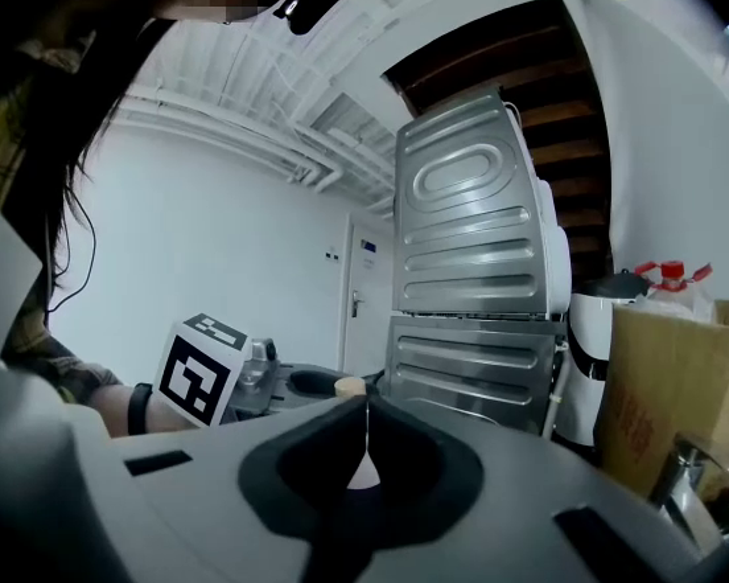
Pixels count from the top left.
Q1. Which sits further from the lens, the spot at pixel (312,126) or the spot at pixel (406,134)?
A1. The spot at pixel (312,126).

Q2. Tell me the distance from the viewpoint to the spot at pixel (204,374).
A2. 11 cm.

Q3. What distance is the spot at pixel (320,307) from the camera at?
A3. 207 cm.

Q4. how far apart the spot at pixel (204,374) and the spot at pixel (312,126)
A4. 201 cm.

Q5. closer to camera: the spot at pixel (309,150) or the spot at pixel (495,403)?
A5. The spot at pixel (495,403).

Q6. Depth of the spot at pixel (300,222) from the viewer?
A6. 196 cm.

